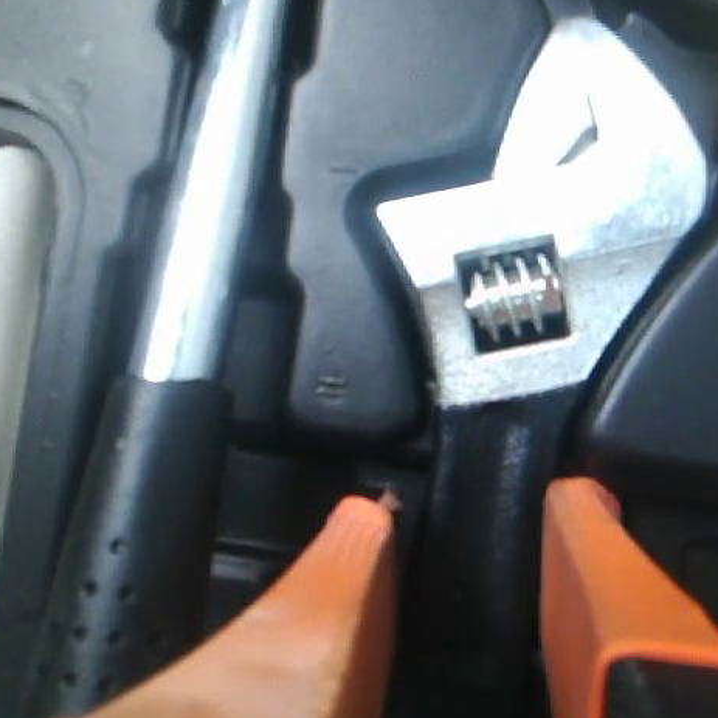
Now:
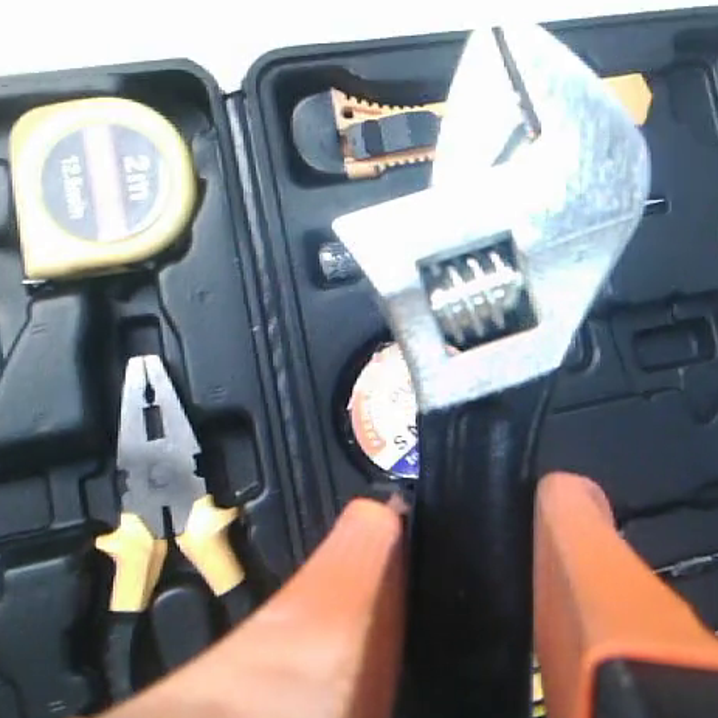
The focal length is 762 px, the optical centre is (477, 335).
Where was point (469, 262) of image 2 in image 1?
moved
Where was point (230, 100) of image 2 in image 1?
out of view
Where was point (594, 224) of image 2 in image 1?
moved
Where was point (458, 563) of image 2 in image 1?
moved
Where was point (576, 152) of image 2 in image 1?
moved
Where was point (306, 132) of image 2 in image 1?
out of view
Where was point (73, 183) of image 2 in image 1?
out of view
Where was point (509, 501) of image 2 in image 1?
moved
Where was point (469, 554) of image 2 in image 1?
moved
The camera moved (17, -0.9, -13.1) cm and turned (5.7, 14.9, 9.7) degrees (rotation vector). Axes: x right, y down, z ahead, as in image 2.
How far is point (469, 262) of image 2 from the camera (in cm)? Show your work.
Match in image 1: it moved, so can't triangulate
Depth by eye ≈ 11.3 cm
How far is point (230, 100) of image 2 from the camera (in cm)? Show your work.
Match in image 1: out of view, so can't triangulate
Depth by eye ≈ 27.4 cm
